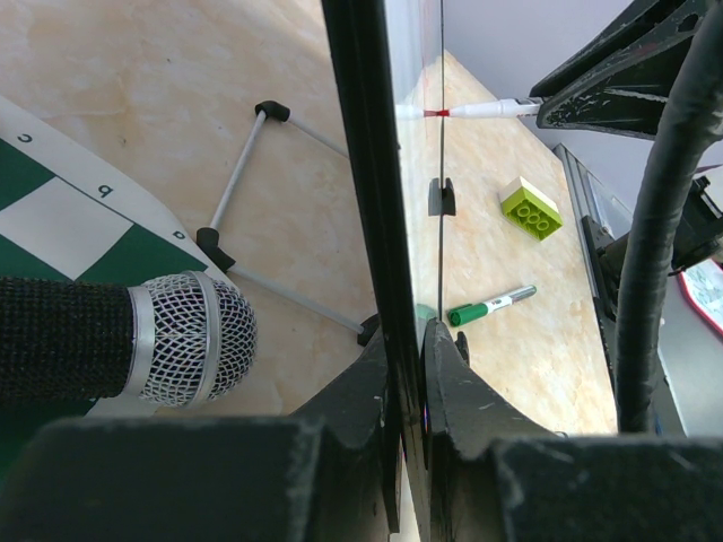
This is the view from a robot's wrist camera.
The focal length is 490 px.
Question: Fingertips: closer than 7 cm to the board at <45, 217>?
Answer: no

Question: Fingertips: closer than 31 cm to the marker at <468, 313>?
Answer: yes

